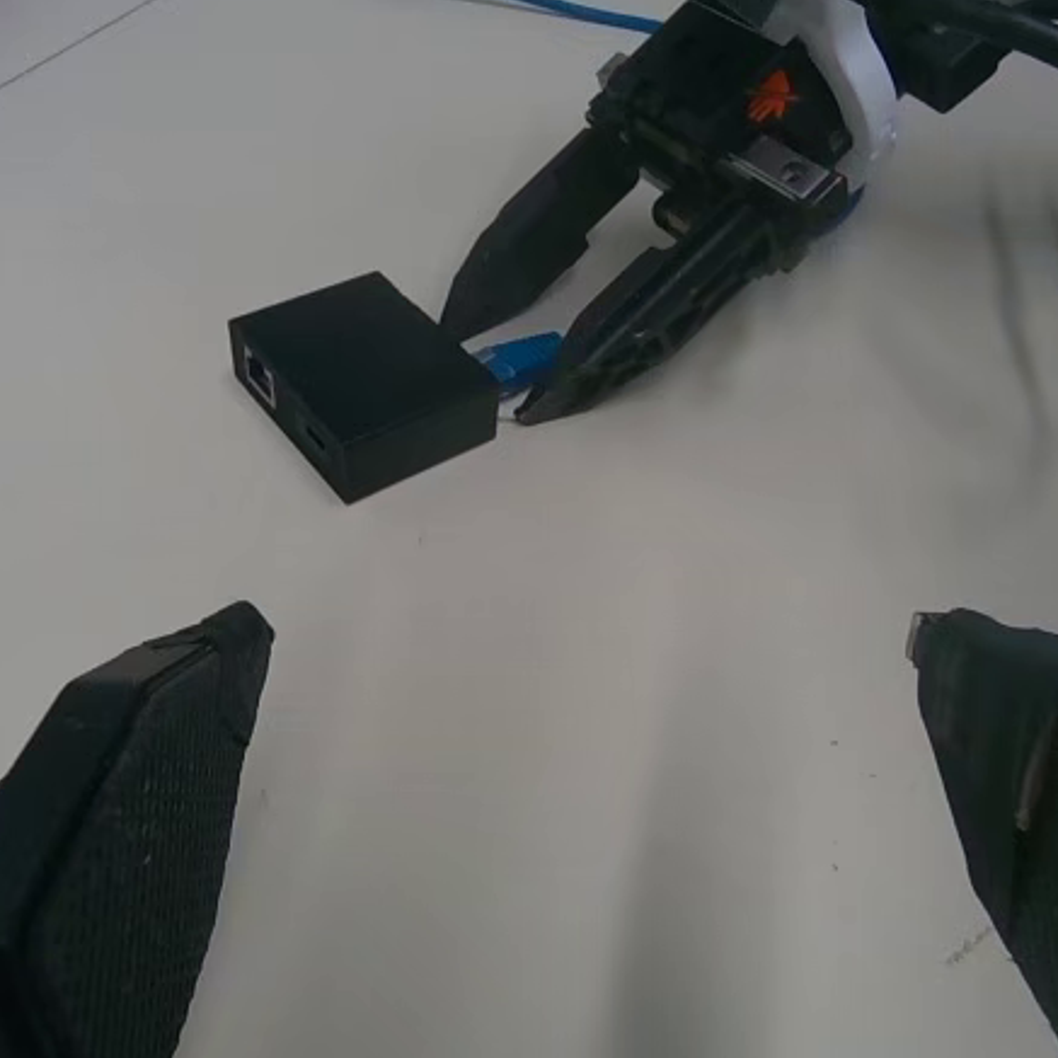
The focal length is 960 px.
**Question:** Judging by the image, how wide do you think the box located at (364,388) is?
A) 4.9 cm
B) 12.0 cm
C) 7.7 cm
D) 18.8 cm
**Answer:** A)

